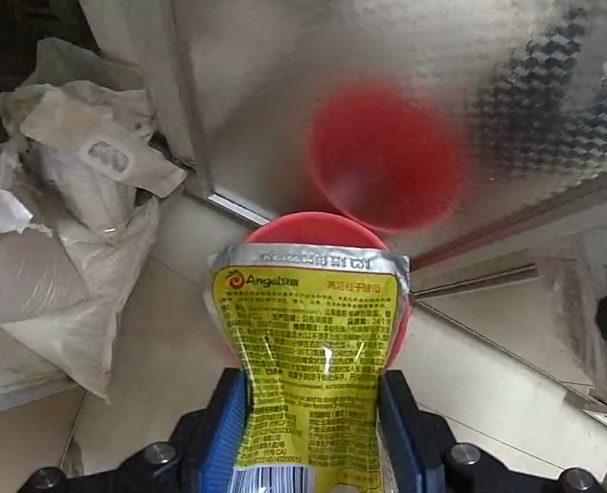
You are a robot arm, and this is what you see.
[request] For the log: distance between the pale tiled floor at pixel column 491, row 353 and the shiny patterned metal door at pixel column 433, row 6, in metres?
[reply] 0.691 metres.
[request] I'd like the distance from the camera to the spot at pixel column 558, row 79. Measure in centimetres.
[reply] 14.5 centimetres.
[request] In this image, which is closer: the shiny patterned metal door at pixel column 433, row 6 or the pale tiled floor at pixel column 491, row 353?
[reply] The shiny patterned metal door.
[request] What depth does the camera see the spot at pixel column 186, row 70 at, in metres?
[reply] 0.297 metres.
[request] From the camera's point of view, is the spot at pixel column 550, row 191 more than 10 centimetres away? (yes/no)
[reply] Yes.
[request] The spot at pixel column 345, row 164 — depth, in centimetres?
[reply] 33.9 centimetres.
